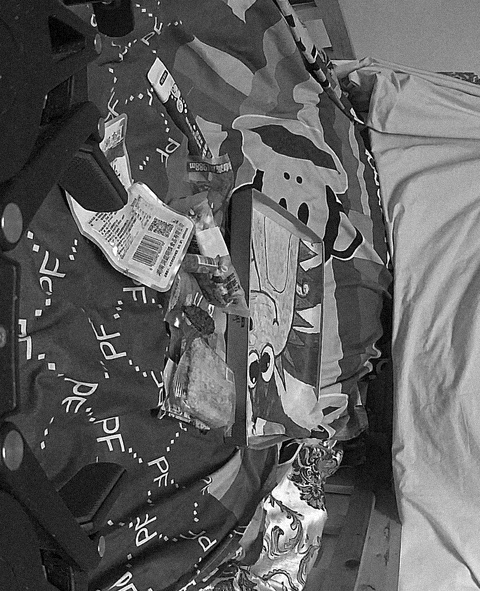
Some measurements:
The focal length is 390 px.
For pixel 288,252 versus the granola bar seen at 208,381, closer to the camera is the granola bar seen at 208,381.
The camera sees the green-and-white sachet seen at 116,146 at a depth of 312mm.
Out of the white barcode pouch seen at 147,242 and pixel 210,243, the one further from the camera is pixel 210,243.
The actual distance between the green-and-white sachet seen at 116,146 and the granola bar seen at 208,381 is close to 245mm.
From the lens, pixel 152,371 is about 324mm away.
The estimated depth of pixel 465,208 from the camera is 909mm.
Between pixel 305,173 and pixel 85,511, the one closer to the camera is pixel 85,511.
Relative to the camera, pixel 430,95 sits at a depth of 914mm.
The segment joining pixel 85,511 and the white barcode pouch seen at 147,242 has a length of 272mm.
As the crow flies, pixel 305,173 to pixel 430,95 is 596mm.
